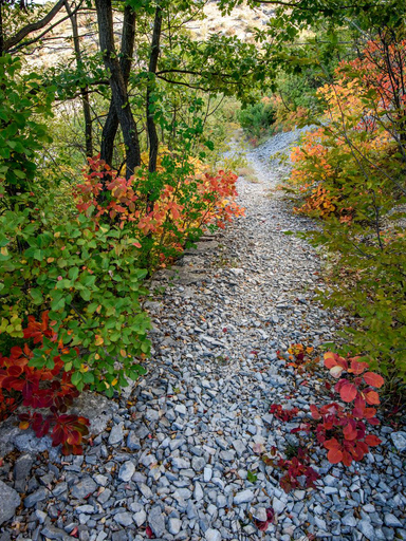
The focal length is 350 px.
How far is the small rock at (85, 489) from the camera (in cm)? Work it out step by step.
Opposite edges: (72, 496), (94, 480)
Physical span: about 17.8 cm
Span in pixels = sqrt((94 - 72)^2 + (496 - 480)^2) = 27 px
Distance from the camera = focal length * physical span / span in pixels = 350 * 17.8 / 27 = 230.7 cm
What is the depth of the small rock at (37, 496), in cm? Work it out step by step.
Opposite edges: (23, 506), (48, 489)
Physical span: about 18.6 cm
Span in pixels = sqrt((48 - 23)^2 + (506 - 489)^2) = 30 px
Distance from the camera = focal length * physical span / span in pixels = 350 * 18.6 / 30 = 217.0 cm
